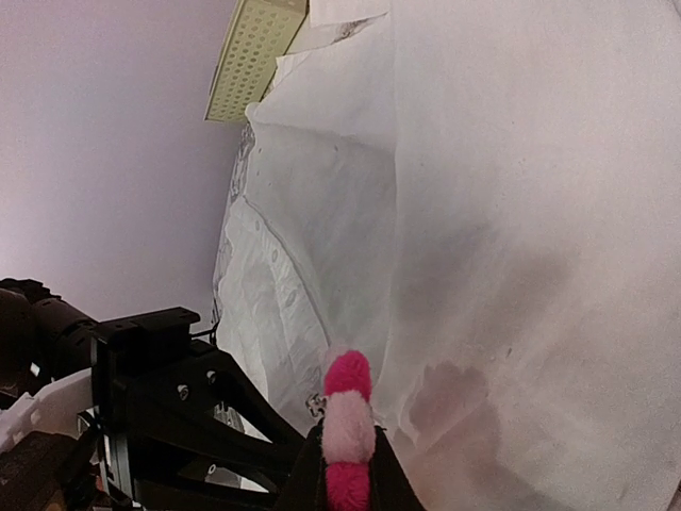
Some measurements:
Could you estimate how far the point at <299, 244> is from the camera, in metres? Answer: Around 0.278m.
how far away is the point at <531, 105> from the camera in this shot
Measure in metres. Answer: Around 0.106m.
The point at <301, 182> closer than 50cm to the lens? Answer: Yes.
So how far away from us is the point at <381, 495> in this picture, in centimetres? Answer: Around 6.0cm.
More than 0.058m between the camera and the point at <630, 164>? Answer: Yes.
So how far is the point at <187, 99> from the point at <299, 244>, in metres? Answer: Around 0.565m.
